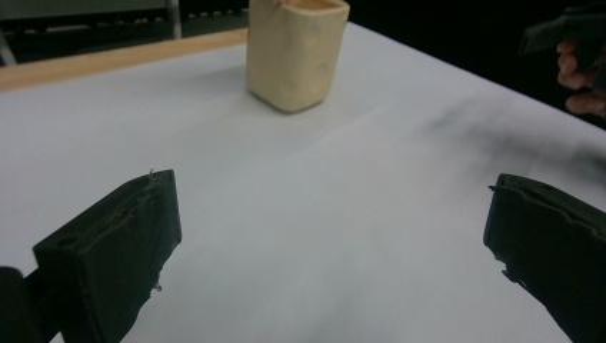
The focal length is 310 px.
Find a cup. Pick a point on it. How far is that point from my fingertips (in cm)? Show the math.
Where the fingertips would meet: at (329, 192), depth ≈ 11.4 cm
Cup: at (295, 55), depth ≈ 29.8 cm
Forward = object depth - fingertip depth = 29.8 - 11.4 = 18.4 cm
Right of the fingertips ≈ -1.7 cm
Down from the fingertips ≈ -12.0 cm
Distance = sqrt(forward^2 + right^2 + down^2) = sqrt(18.4^2 + (-1.7)^2 + (-12.0)^2) = 22.0 cm
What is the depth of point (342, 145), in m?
0.324
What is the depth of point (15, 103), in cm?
28.4
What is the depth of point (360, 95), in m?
0.416
